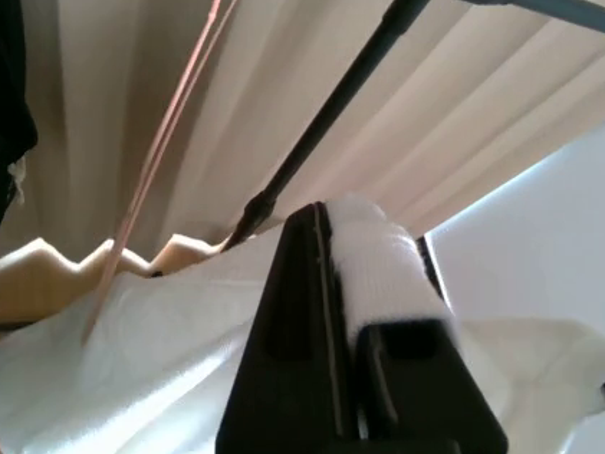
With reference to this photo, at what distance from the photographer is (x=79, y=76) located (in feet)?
2.49

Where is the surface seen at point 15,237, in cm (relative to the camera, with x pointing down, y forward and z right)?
(2.8, 116.7, -73.0)

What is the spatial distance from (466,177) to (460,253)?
1.063ft

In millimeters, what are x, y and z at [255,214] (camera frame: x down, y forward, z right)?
(-17, 668, -68)

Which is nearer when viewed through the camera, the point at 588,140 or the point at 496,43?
the point at 496,43

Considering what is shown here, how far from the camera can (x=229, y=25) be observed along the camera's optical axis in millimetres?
734

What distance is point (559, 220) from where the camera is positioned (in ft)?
4.11

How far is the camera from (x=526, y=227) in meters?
1.34

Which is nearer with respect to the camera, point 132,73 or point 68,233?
point 132,73

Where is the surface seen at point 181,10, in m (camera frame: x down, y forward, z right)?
(-0.322, 0.696, -0.180)

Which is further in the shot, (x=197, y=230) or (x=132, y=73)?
(x=197, y=230)

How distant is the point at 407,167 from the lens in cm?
123.1

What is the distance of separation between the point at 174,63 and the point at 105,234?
63.9 centimetres

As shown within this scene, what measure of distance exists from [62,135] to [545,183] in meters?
1.19

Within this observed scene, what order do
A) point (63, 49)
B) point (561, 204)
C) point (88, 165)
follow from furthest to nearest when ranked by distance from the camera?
point (561, 204) > point (88, 165) > point (63, 49)

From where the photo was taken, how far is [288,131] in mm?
1011

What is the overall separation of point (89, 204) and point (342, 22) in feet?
2.37

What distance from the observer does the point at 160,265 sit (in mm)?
1406

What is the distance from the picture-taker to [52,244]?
1.23 meters

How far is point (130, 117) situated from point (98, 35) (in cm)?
20.5

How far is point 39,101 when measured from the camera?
789 mm

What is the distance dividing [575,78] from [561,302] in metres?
0.59

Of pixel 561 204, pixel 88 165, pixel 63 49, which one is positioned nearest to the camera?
pixel 63 49
